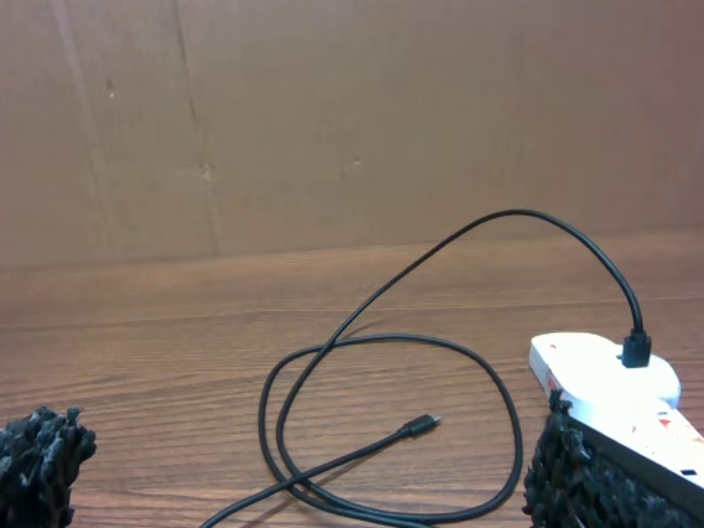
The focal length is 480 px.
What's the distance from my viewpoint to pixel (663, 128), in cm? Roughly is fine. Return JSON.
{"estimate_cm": 58}
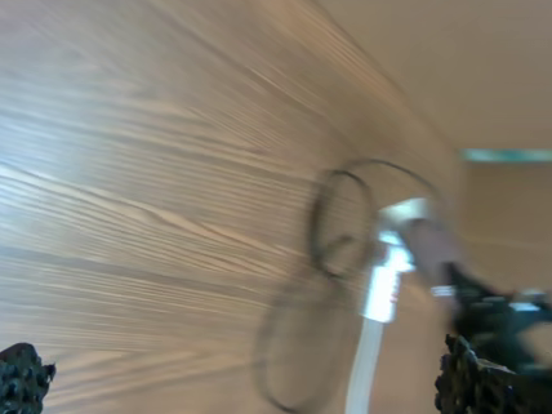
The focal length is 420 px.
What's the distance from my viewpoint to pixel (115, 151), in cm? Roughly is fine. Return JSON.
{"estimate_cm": 43}
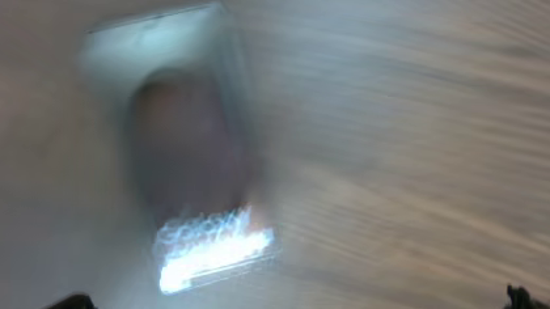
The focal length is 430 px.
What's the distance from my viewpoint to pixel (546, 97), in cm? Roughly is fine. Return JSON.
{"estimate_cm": 31}
